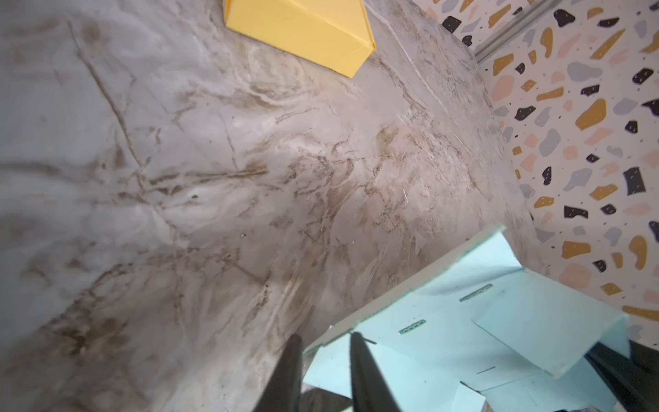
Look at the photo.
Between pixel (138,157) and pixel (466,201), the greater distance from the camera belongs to pixel (466,201).
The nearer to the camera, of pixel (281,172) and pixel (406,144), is pixel (281,172).
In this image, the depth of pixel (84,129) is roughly 13.1 cm.
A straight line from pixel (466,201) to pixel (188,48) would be 40.7 cm long.
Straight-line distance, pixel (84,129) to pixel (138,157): 2.7 cm.
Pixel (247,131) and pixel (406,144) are 22.2 cm apart.
